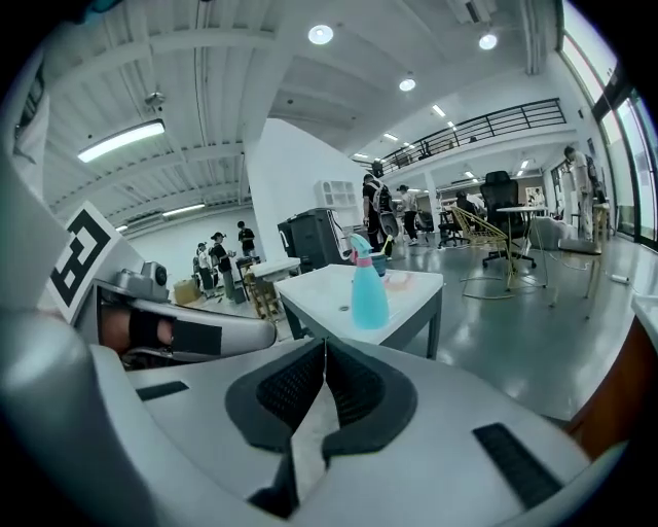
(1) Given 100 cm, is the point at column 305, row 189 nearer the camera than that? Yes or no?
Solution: no
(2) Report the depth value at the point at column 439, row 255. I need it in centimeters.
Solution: about 231.1 cm
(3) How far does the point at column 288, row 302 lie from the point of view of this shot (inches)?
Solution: about 26.7 in
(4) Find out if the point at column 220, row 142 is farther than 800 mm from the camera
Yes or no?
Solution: yes
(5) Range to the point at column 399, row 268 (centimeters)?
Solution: about 231.0 cm
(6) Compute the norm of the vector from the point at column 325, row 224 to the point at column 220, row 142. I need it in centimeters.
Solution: about 224.6 cm
